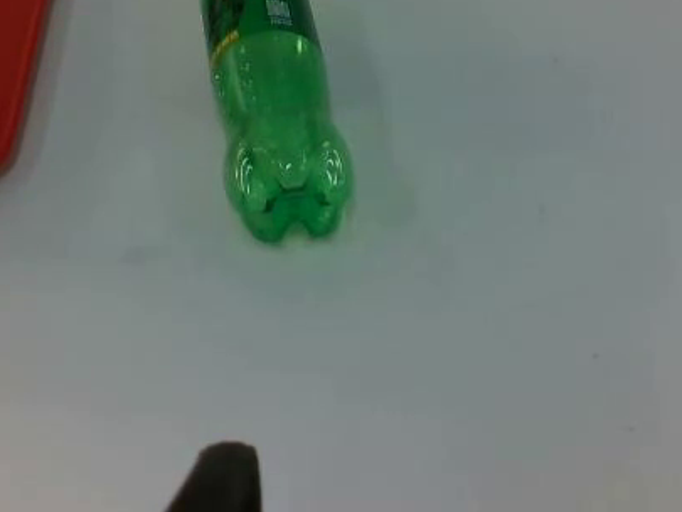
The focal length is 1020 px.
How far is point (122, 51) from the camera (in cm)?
60.4
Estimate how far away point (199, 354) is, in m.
0.47
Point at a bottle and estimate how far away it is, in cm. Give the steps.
Pixel: (285, 162)
Endpoints: (212, 79), (324, 64)
Span in pixels = √((324 - 212)² + (79 - 64)²) = 113 px
Real span ≈ 5.8 cm
Distance = focal length × real span / span in pixels = 1020 × 5.8 / 113 = 52.4 cm
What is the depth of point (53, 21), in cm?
62.5
